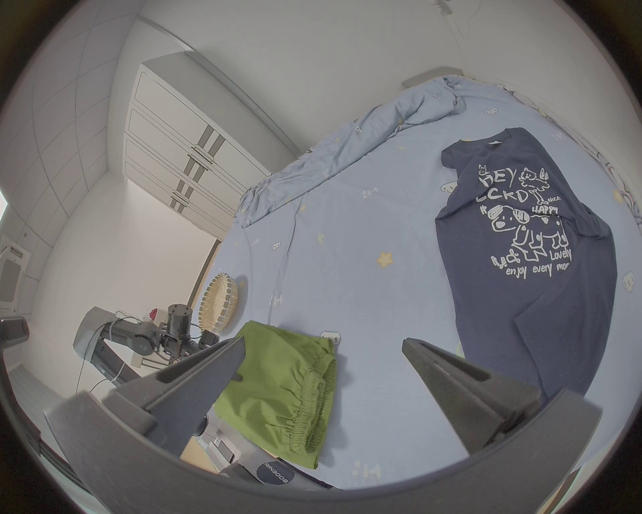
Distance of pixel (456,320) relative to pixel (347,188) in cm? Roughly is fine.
Somewhere around 50 cm.
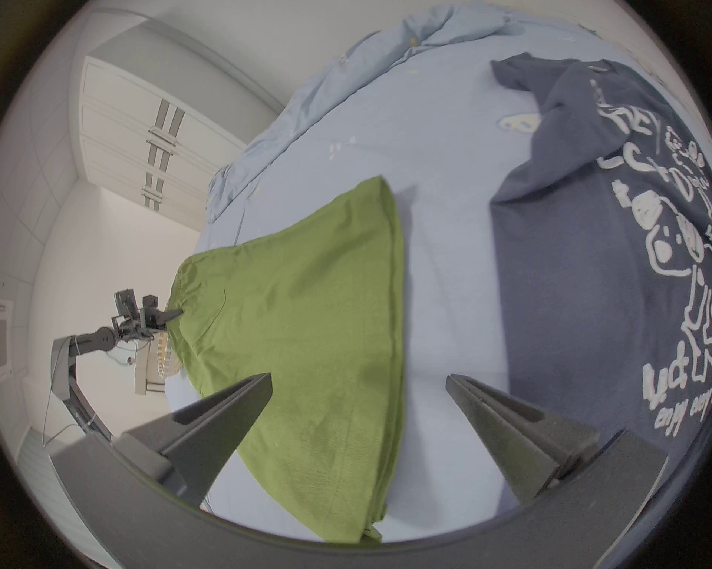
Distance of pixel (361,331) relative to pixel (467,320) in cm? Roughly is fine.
Somewhere around 7 cm.
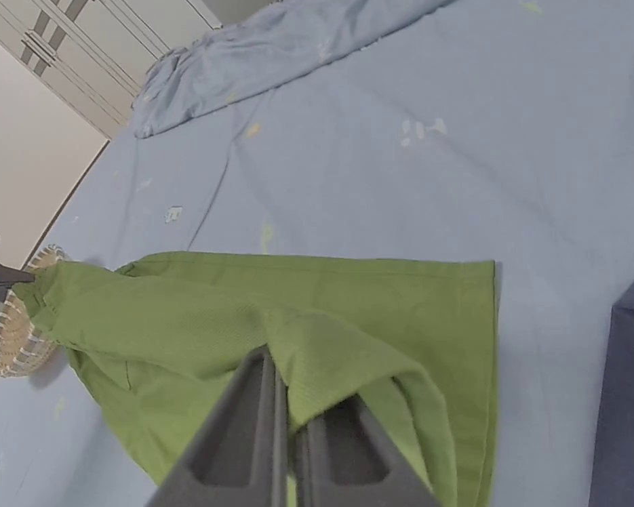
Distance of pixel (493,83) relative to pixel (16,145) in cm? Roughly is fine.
Somewhere around 387 cm.
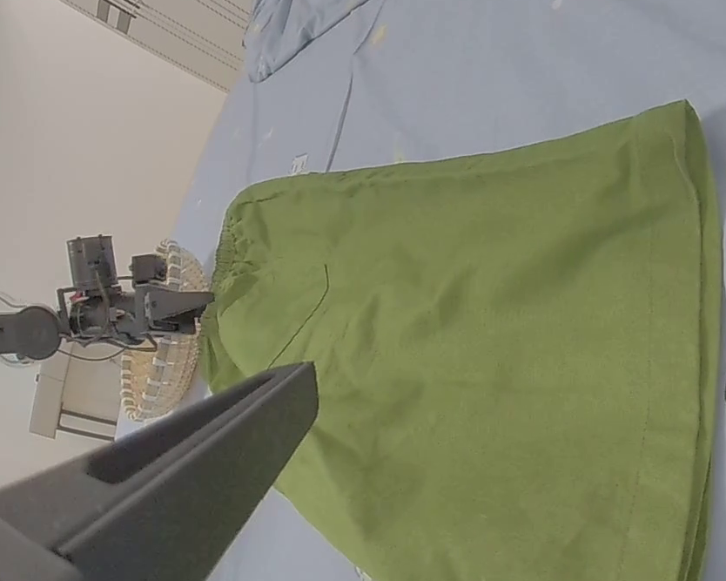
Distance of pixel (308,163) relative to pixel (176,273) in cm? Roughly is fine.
Somewhere around 26 cm.
